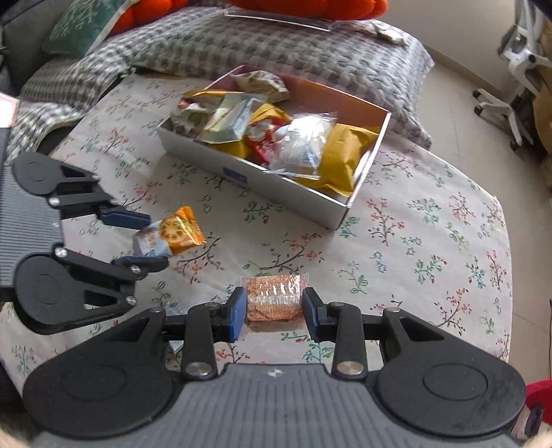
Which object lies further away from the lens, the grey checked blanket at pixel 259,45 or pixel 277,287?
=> The grey checked blanket at pixel 259,45.
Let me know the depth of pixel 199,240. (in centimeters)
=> 21.5 cm.
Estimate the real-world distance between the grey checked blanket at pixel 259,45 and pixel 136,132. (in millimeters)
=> 256 mm.
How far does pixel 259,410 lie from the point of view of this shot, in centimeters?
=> 4.4 cm.
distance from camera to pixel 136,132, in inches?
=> 13.4 in.
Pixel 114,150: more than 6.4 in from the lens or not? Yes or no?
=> Yes.
